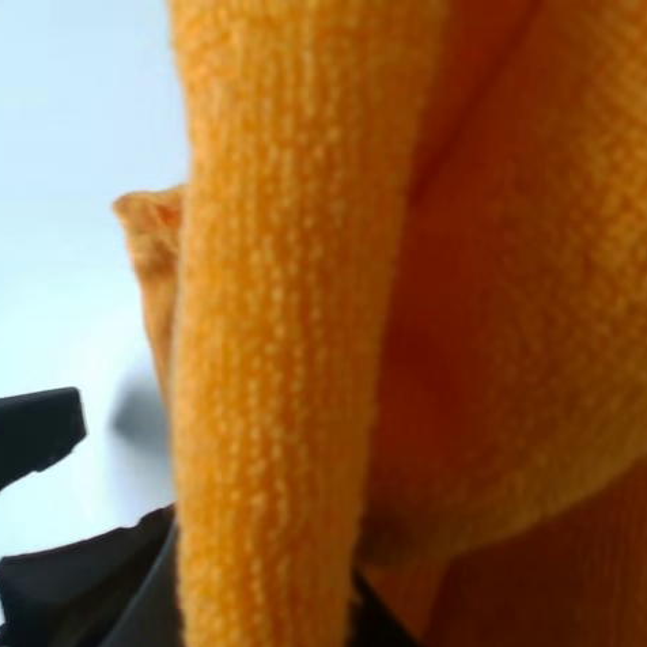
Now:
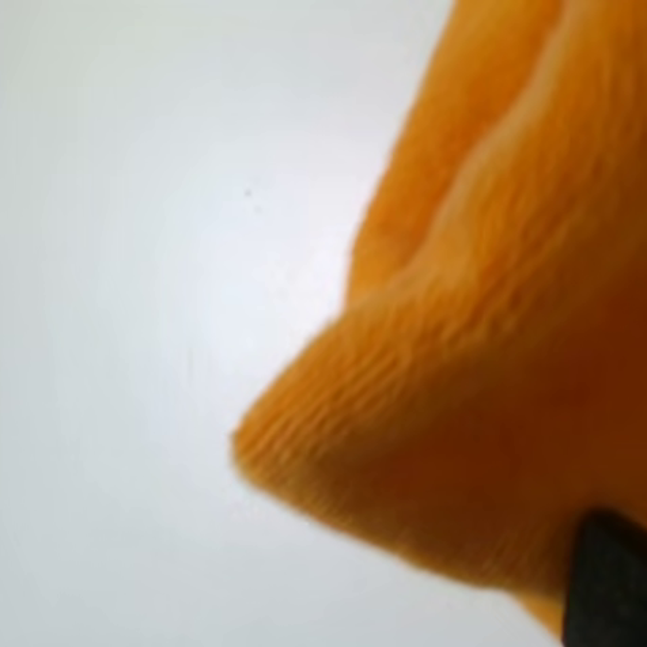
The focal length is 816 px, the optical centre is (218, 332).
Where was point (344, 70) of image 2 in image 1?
[72, 316]
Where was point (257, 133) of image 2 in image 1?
[23, 370]
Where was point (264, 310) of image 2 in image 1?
[52, 525]
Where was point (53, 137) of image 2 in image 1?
out of view
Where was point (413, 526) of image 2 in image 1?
moved
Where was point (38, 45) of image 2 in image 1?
out of view
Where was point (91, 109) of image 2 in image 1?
out of view
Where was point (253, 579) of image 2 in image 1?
out of view
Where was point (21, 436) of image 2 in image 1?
out of view
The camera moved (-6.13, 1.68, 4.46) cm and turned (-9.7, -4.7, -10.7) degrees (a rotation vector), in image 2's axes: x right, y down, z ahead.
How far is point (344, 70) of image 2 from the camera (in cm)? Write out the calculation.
Same point in image 1: (72, 316)
Lens distortion: small
With the camera's turn undone = (72, 316) rotated by (9.7, 4.7, 10.7) degrees = (156, 157)
Disparity in x = 156 - 344 = -188 px
Pixels from centre = 156 - 218 = -62 px
Depth = (focal length · move right - pixels from centre · move ahead) / disparity = (816 · (-6.13) - (-62) · 4.46) / (-188) = (-5002.08 - (-276.52)) / (-188) = -4725.56 / (-188) = 25.1 cm
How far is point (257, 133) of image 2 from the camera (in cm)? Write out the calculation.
Same point in image 1: (23, 370)
Lens distortion: small
With the camera's turn undone = (23, 370) rotated by (9.7, 4.7, 10.7) degrees = (100, 202)
Disparity in x = 100 - 257 = -157 px
Pixels from centre = 100 - 218 = -118 px
Depth = (focal length · move right - pixels from centre · move ahead) / disparity = (816 · (-6.13) - (-118) · 4.46) / (-157) = (-5002.08 - (-526.28)) / (-157) = -4475.8 / (-157) = 28.5 cm
